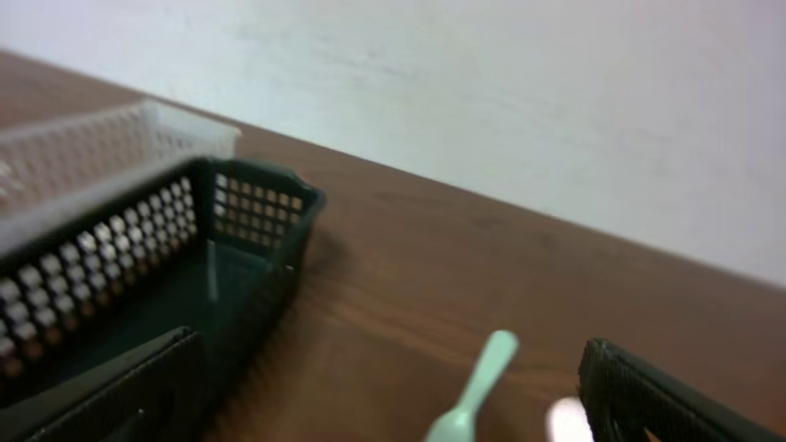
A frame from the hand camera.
Question: Compute the lateral displacement of the white spoon located at (506, 344) from the center of the fingertips.
Answer: 4.0 in right

Question: Moving forward 10 in along where it's aimed, does the hand stay short of the white spoon located at (506, 344)? Write 1 for yes and 0 for no.
Answer: 0

Question: How far must I translate sideways so my jaws align with the white basket located at (77, 158)?
Answer: 11.2 in left

Question: How far am I from the black basket located at (178, 258), measured at the fingertips?
Answer: 12.3 in

Question: Estimate the distance between the camera and the white basket located at (77, 158).
Answer: 14.1 in

